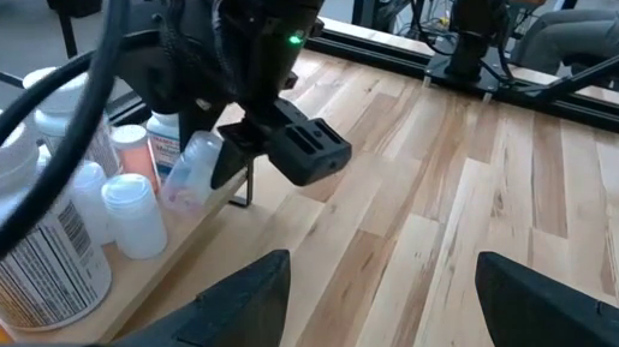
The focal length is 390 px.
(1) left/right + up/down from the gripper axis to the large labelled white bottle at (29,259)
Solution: Left: 193 millimetres, down: 49 millimetres.
